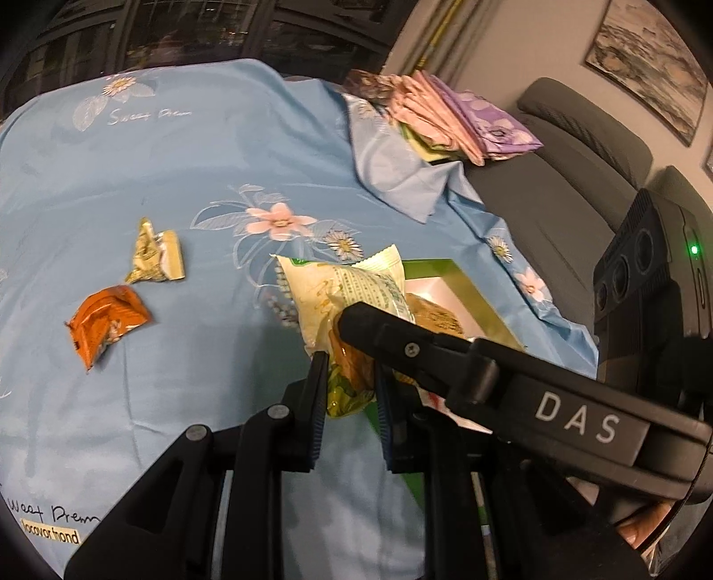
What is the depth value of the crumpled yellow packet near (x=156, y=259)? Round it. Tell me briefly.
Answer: Approximately 0.22 meters.
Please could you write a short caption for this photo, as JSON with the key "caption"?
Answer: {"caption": "A black gripper holds a snack packet above a bed-like surface or table draped in fabric."}
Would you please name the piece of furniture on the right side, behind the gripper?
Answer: A grey sofa
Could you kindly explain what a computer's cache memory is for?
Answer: Cache memory keeps frequently used data close to the processor so that it can be reached quickly.
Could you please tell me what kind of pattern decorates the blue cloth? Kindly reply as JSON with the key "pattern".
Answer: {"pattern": "floral"}
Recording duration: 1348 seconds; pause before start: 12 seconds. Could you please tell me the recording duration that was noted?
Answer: 1348 seconds
